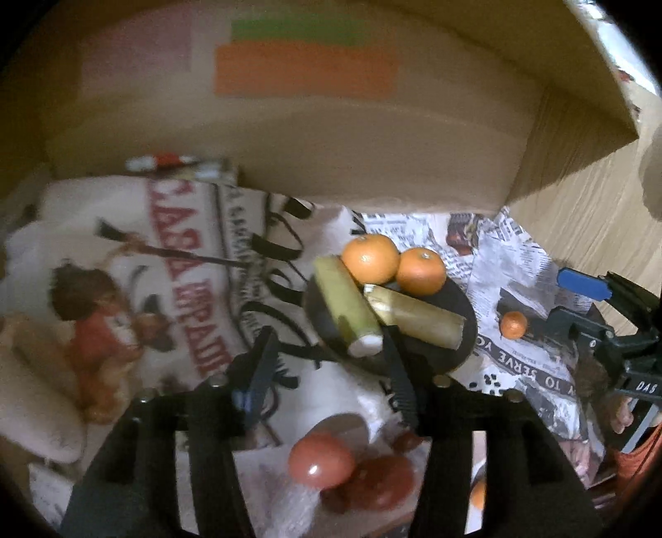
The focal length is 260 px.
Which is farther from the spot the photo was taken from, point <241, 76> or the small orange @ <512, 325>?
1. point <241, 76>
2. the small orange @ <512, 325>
2. the small orange @ <512, 325>
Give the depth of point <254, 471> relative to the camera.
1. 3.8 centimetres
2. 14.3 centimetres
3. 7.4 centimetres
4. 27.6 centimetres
2. 14.3 centimetres
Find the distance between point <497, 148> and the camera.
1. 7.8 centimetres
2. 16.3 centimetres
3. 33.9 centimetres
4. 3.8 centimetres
3. 33.9 centimetres
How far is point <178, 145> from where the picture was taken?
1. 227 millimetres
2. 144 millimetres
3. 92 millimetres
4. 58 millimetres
1. 227 millimetres
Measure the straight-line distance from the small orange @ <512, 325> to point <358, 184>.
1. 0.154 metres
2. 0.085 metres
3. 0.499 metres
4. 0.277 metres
4. 0.277 metres
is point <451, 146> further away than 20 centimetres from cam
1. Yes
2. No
1. Yes
